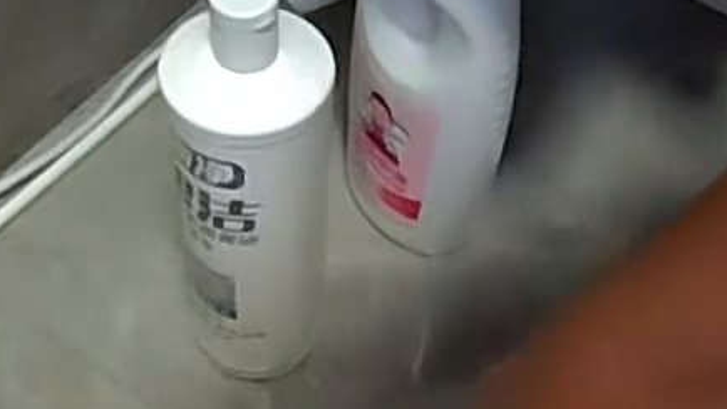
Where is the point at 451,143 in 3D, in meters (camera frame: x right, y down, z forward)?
(0.047, -0.033, 0.542)

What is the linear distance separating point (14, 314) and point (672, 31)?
516 mm

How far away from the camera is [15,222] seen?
24.81 inches

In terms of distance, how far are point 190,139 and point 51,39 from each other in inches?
11.16

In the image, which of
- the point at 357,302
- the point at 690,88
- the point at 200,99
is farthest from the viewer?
the point at 690,88

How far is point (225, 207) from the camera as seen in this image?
449 mm

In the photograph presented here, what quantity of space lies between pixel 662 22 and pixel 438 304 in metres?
0.31

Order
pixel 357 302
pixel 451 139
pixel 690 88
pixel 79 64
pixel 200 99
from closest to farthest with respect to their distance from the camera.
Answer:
pixel 200 99 → pixel 451 139 → pixel 357 302 → pixel 79 64 → pixel 690 88

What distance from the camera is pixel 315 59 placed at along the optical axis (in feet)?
1.40

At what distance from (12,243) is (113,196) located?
0.217 feet

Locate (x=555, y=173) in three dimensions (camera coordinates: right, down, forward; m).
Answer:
(0.131, -0.021, 0.687)

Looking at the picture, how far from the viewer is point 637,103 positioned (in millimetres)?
760

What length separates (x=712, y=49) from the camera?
2.526ft

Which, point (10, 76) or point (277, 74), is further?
point (10, 76)

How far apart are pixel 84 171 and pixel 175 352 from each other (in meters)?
0.14

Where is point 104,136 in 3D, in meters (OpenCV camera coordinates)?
(-0.171, -0.045, 0.676)

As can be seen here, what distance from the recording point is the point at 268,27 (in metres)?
0.39

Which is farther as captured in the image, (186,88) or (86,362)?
(86,362)

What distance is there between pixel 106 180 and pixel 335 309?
0.17 meters

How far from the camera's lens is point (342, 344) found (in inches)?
24.52

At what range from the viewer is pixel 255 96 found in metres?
0.41

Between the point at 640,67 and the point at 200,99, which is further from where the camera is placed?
the point at 640,67

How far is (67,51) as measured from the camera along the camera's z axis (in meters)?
0.68
